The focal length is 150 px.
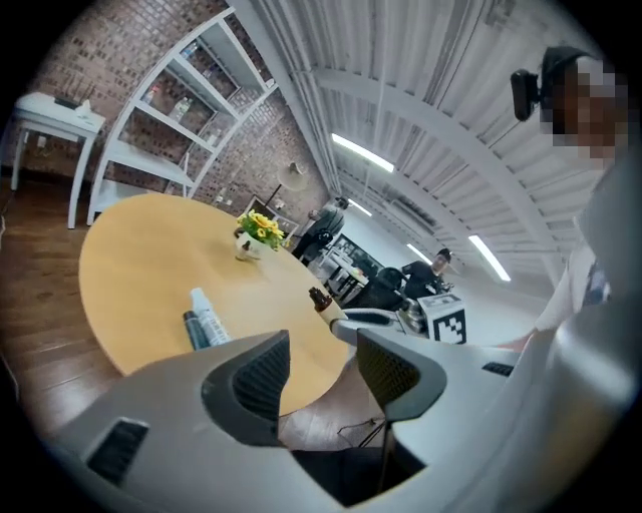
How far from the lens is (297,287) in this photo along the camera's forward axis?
699 mm

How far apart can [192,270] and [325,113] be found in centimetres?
361.1

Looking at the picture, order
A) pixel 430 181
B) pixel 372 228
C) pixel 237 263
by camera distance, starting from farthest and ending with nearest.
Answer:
pixel 372 228 → pixel 430 181 → pixel 237 263

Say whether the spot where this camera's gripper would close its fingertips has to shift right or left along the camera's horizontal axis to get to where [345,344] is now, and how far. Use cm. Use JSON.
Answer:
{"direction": "right", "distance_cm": 7.3}

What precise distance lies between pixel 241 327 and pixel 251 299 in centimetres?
11.5

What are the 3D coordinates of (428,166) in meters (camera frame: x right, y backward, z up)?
(1.822, -2.123, 1.500)

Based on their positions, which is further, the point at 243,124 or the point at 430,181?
the point at 430,181

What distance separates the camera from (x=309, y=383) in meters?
0.283

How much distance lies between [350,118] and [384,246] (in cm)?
387.1

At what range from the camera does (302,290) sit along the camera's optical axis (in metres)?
0.706

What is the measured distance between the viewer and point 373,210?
5022mm

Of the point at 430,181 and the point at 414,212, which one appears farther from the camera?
the point at 414,212

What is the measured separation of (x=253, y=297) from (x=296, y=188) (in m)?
0.534

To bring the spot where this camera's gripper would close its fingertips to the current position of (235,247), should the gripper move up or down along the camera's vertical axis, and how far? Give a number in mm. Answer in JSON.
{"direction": "up", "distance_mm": 73}

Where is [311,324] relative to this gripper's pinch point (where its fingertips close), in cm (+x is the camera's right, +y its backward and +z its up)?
(-5.3, -40.0, -20.3)

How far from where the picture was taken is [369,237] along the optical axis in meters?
5.074

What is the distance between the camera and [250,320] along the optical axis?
1.122 ft

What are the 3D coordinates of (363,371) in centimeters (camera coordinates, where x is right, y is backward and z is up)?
(2.6, -8.3, -7.8)

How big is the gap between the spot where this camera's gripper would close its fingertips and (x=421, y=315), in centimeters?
16.3

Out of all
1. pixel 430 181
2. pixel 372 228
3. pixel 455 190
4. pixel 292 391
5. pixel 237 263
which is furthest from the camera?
pixel 372 228

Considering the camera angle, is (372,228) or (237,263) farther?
(372,228)

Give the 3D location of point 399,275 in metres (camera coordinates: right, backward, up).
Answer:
(0.676, -1.268, -0.201)

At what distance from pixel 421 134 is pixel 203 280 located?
9.212ft

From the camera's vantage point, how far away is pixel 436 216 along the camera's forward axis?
2.743m

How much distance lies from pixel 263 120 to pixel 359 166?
8.999ft

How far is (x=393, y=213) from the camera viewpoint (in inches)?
165.06

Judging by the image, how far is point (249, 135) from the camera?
189.8 cm
